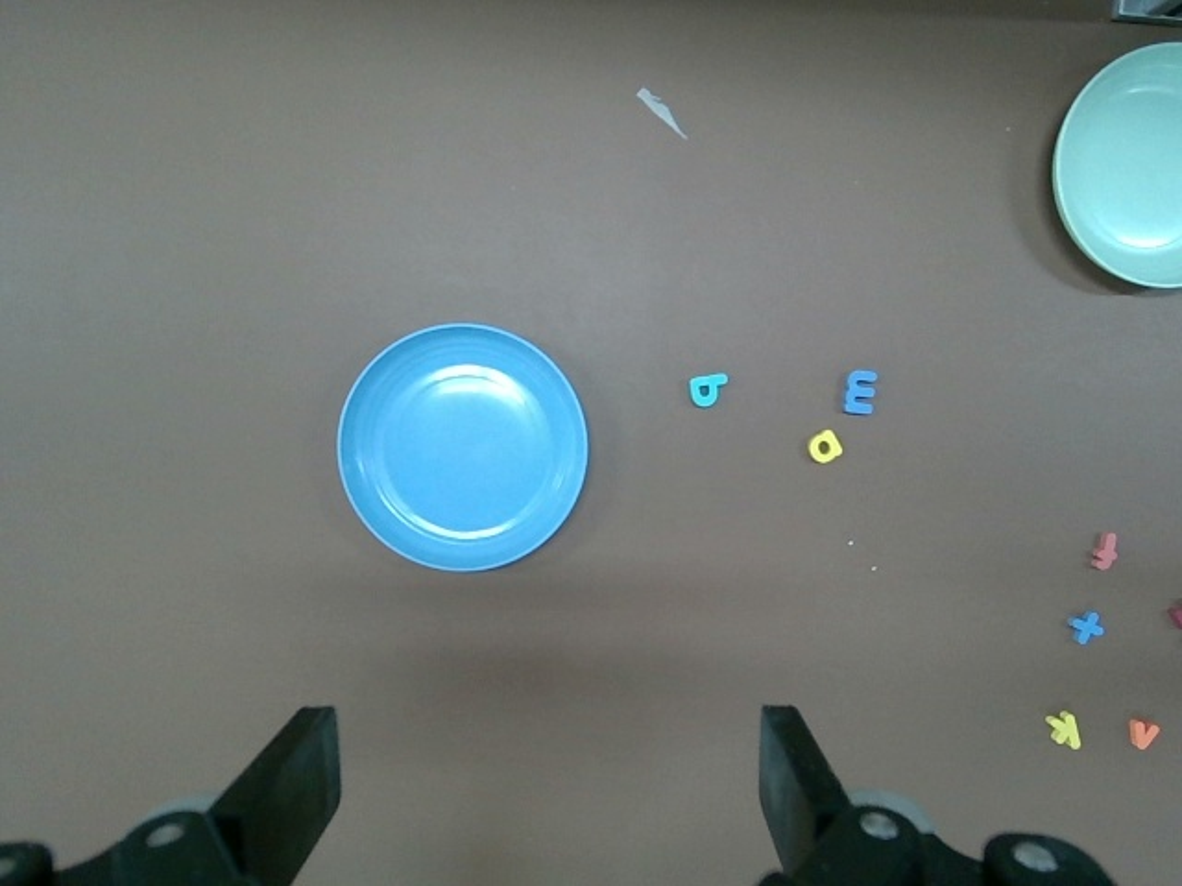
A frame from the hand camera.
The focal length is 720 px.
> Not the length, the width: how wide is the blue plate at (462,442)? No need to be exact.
196 millimetres
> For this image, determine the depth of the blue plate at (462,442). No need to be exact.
585 millimetres
